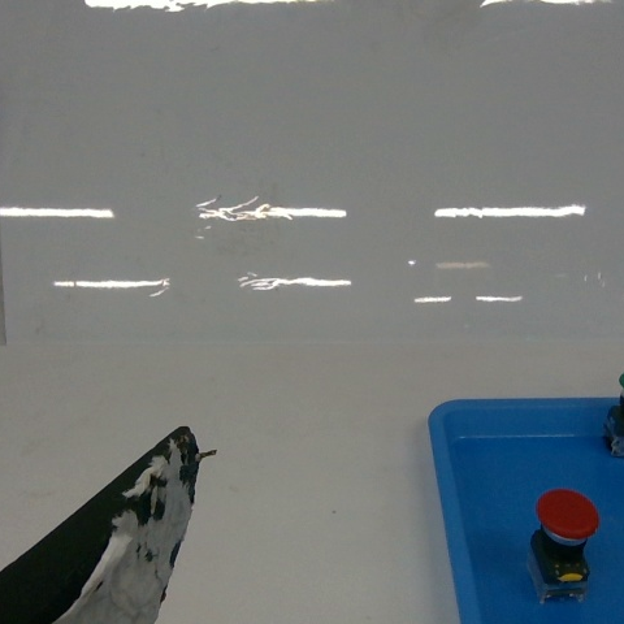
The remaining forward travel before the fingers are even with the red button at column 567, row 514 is 15 cm.
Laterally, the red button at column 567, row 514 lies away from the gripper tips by 11 cm right.
